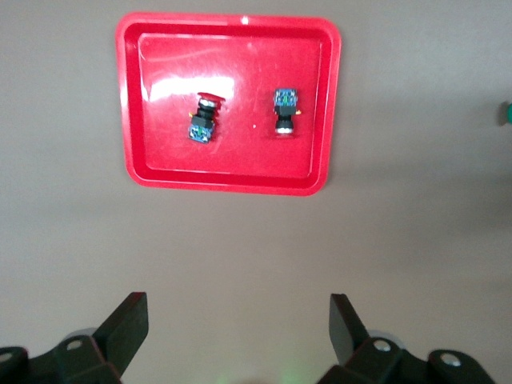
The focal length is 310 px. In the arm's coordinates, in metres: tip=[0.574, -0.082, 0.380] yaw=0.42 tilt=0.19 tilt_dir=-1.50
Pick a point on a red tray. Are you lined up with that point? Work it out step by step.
Red tray: at (174, 56)
Spot straight below the gripper: (266, 173)
Gap right in the image ≈ -0.141 m
Gap up in the image ≈ 0.190 m
Image right, in the arm's axes = (cos(yaw), sin(yaw)) = (cos(0.42), sin(0.42)) = (0.913, 0.408)
Image up, in the arm's axes = (-sin(yaw), cos(yaw)) = (-0.408, 0.913)
Move = gap right × image right + gap up × image up = -0.141 × (0.913, 0.408) + 0.190 × (-0.408, 0.913) = (-0.206, 0.116) m
New position = tip + move = (0.574, -0.082) + (-0.206, 0.116) = (0.368, 0.034) m
Distance to move = √((-0.206)² + 0.116²) = 0.236 m
Lined up (within 0.02 m)? 0.236 ≥ 0.02, so no
